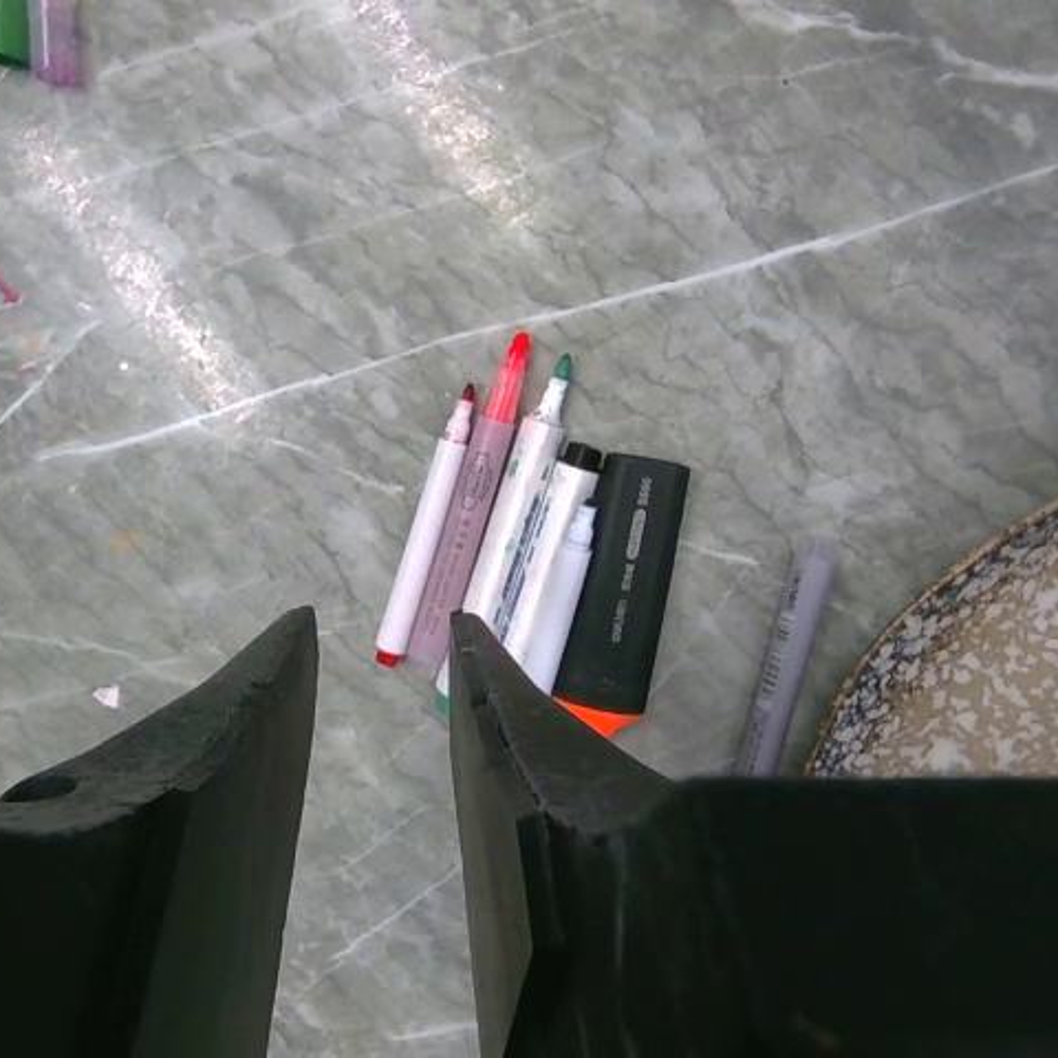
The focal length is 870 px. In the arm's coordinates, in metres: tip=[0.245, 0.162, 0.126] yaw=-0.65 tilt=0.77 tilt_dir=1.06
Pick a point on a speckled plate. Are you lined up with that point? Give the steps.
Speckled plate: pixel (1012, 662)
Going straight down, the gripper lands at: (446, 544)
Error right in the picture ≈ 0.158 m
Error up in the picture ≈ -0.031 m
Picture right, in the arm's axes = (cos(yaw), sin(yaw)) = (cos(-0.65), sin(-0.65)) = (0.796, -0.605)
Picture up, in the arm's axes = (-sin(yaw), cos(yaw)) = (0.605, 0.796)
Move = error right * picture right + error up * picture up = 0.158 * (0.796, -0.605) + (-0.031) * (0.605, 0.796) = (0.107, -0.120) m
Target = tip + move = (0.245, 0.162) + (0.107, -0.120) = (0.352, 0.042) m
Length of the move = sqrt(0.107^2 + (-0.120)^2) = 0.161 m
Lined up (within 0.02 m)? 0.161 >= 0.02, so no
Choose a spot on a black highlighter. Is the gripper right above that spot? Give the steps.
Black highlighter: pixel (622, 578)
Going straight down, the gripper lands at: (446, 544)
Error right in the picture ≈ 0.051 m
Error up in the picture ≈ -0.009 m
Picture right, in the arm's axes = (cos(yaw), sin(yaw)) = (cos(-0.65), sin(-0.65)) = (0.796, -0.605)
Picture up, in the arm's axes = (-sin(yaw), cos(yaw)) = (0.605, 0.796)
Move = error right * picture right + error up * picture up = 0.051 * (0.796, -0.605) + (-0.009) * (0.605, 0.796) = (0.035, -0.038) m
Target = tip + move = (0.245, 0.162) + (0.035, -0.038) = (0.280, 0.124) m
Length of the move = sqrt(0.035^2 + (-0.038)^2) = 0.052 m
Lined up (within 0.02 m)? 0.052 >= 0.02, so no
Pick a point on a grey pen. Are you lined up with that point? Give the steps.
Grey pen: pixel (785, 651)
Going straight down, the gripper lands at: (446, 544)
Error right in the picture ≈ 0.097 m
Error up in the picture ≈ -0.030 m
Picture right, in the arm's axes = (cos(yaw), sin(yaw)) = (cos(-0.65), sin(-0.65)) = (0.796, -0.605)
Picture up, in the arm's axes = (-sin(yaw), cos(yaw)) = (0.605, 0.796)
Move = error right * picture right + error up * picture up = 0.097 * (0.796, -0.605) + (-0.030) * (0.605, 0.796) = (0.059, -0.083) m
Target = tip + move = (0.245, 0.162) + (0.059, -0.083) = (0.304, 0.079) m
Length of the move = sqrt(0.059^2 + (-0.083)^2) = 0.102 m
Lined up (within 0.02 m)? 0.102 >= 0.02, so no
